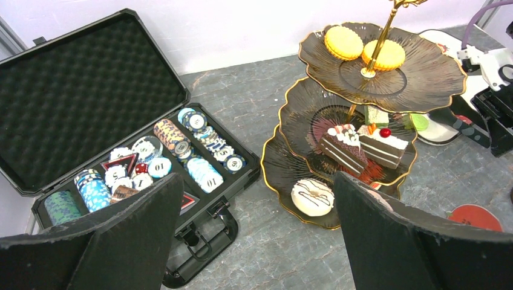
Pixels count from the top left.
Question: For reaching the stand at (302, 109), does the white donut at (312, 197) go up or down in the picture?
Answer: up

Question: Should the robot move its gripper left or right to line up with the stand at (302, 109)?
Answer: right

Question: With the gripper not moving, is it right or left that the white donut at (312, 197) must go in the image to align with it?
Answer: left

